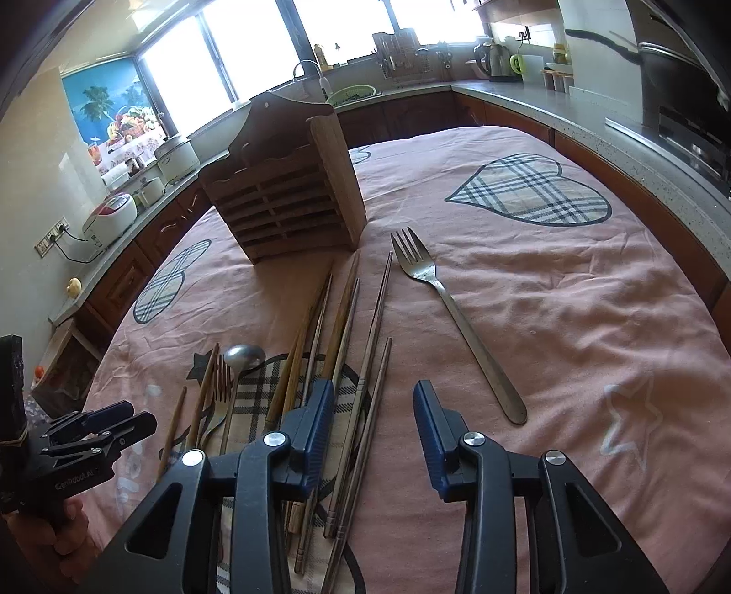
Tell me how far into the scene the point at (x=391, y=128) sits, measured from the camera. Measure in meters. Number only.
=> 1.221
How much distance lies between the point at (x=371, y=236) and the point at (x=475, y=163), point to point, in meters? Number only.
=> 0.218
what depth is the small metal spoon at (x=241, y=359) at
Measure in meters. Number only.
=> 0.212
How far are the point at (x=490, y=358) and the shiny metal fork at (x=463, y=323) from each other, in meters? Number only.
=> 0.033
